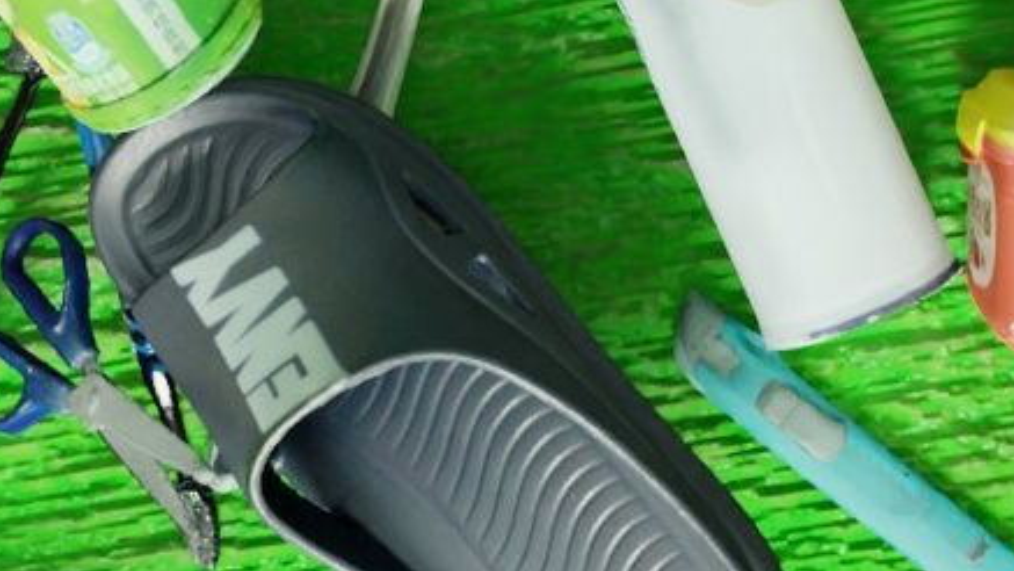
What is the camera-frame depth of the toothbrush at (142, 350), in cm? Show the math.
Edges: (83, 123), (210, 567)
Actual span across the view: about 16.1 cm
Apparent span = sqrt((210 - 83)^2 + (567 - 123)^2) = 462 px
Focal length: about 2130 px
Depth = focal length * actual span / apparent span = 2130 * 16.1 / 462 = 74.2 cm
